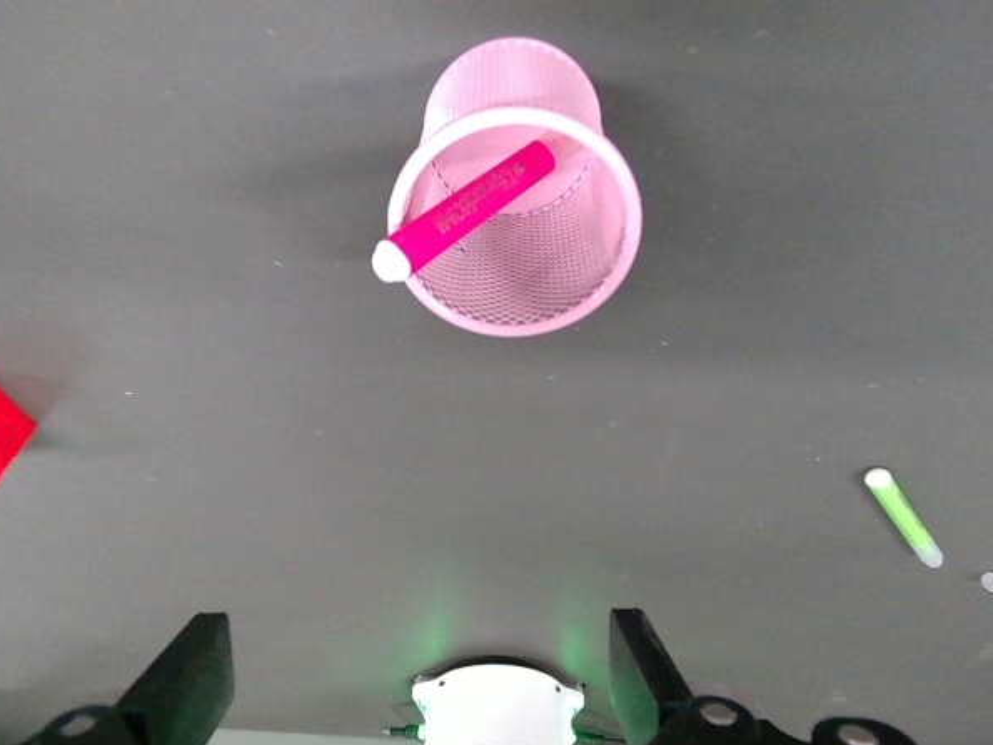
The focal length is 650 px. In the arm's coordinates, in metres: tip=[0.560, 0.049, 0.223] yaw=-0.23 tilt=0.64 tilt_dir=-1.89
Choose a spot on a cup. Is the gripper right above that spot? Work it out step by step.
Cup: pixel (568, 251)
Spot straight below the gripper: (468, 233)
Offset right in the image ~ 0.046 m
Offset up in the image ~ 0.020 m (as if seen from straight overhead; perspective puts the point's pixel below the landing spot)
Image right, in the arm's axes = (cos(yaw), sin(yaw)) = (cos(-0.23), sin(-0.23)) = (0.974, -0.228)
Image up, in the arm's axes = (-sin(yaw), cos(yaw)) = (0.228, 0.974)
Move = offset right * image right + offset up * image up = 0.046 * (0.974, -0.228) + 0.020 * (0.228, 0.974) = (0.049, 0.009) m
Goal = tip + move = (0.560, 0.049) + (0.049, 0.009) = (0.609, 0.058) m
Length of the move = sqrt(0.049**2 + 0.009**2) = 0.050 m
Lined up (within 0.02 m)? 0.050 >= 0.02, so no
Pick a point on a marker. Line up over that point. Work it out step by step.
Marker: pixel (468, 209)
Spot straight below the gripper: (468, 233)
Offset right in the image ~ 0.004 m
Offset up in the image ~ 0.052 m
Image right, in the arm's axes = (cos(yaw), sin(yaw)) = (cos(-0.23), sin(-0.23)) = (0.974, -0.228)
Image up, in the arm's axes = (-sin(yaw), cos(yaw)) = (0.228, 0.974)
Move = offset right * image right + offset up * image up = 0.004 * (0.974, -0.228) + 0.052 * (0.228, 0.974) = (0.016, 0.050) m
Goal = tip + move = (0.560, 0.049) + (0.016, 0.050) = (0.576, 0.099) m
Length of the move = sqrt(0.016**2 + 0.050**2) = 0.052 m
Lined up before the move (within 0.02 m)? 0.052 >= 0.02, so no
